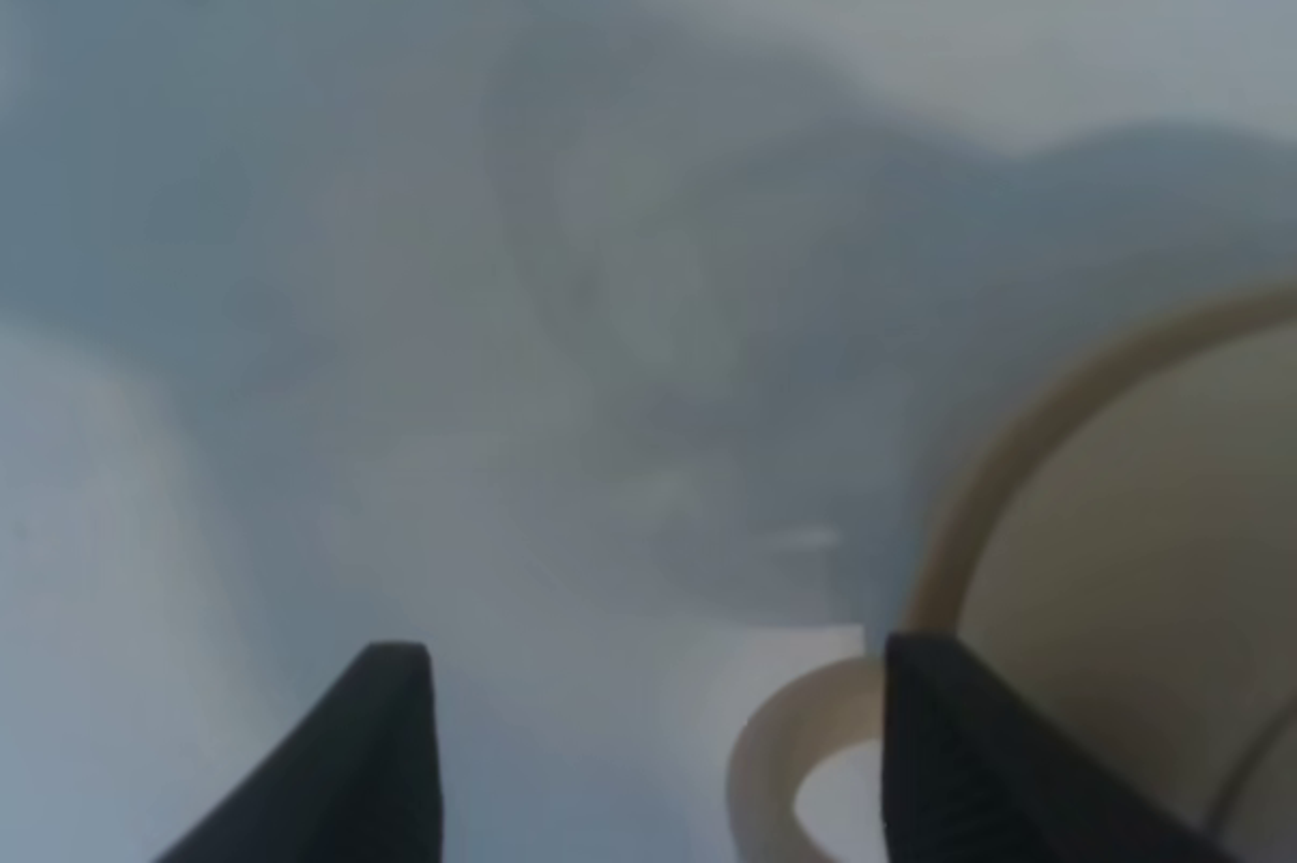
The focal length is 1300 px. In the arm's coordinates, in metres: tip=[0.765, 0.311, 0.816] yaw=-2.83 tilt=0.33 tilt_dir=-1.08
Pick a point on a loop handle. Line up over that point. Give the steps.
Loop handle: pixel (761, 786)
Where the gripper would land: (672, 502)
Gap right in the picture ≈ 0.014 m
Gap up in the picture ≈ -0.045 m
Picture right, in the arm's axes = (cos(yaw), sin(yaw)) = (cos(-2.83), sin(-2.83)) = (-0.952, -0.307)
Picture up, in the arm's axes = (-sin(yaw), cos(yaw)) = (0.307, -0.952)
Move = gap right · picture right + gap up · picture up = 0.014 · (-0.952, -0.307) + (-0.045) · (0.307, -0.952) = (-0.027, 0.039) m
Goal = tip + move = (0.765, 0.311) + (-0.027, 0.039) = (0.738, 0.350) m
Length of the move = √((-0.027)² + 0.039²) = 0.047 m
Lined up before moving (within 0.02 m)? 0.047 ≥ 0.02, so no
